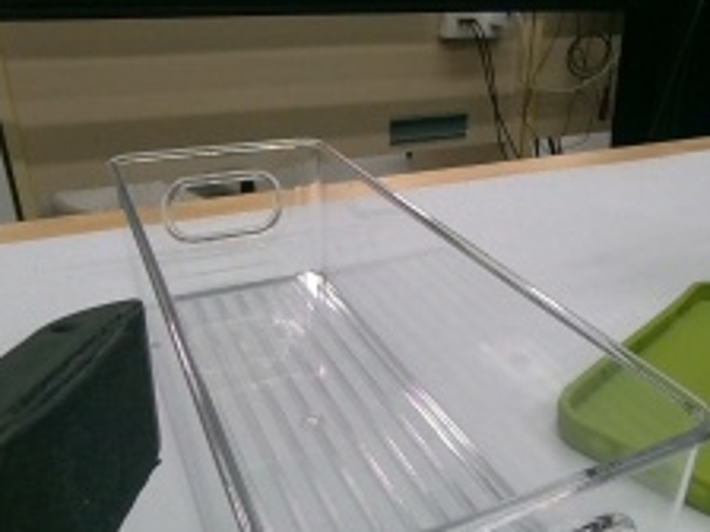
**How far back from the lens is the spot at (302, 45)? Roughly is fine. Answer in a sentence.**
The spot at (302, 45) is at a depth of 150 cm.

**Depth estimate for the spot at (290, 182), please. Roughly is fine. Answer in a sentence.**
Relative to the camera, the spot at (290, 182) sits at a depth of 35 cm.

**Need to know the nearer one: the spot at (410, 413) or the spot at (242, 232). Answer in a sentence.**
In the depth comparison of the spot at (410, 413) and the spot at (242, 232), the closer one is the spot at (410, 413).

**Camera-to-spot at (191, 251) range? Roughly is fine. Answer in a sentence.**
The photo places the spot at (191, 251) at a depth of 35 cm.

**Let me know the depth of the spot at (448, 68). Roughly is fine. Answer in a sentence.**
Seen from the camera, the spot at (448, 68) lies at a depth of 165 cm.

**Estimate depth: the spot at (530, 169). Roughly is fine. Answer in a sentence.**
The camera is separated from the spot at (530, 169) by 63 cm.

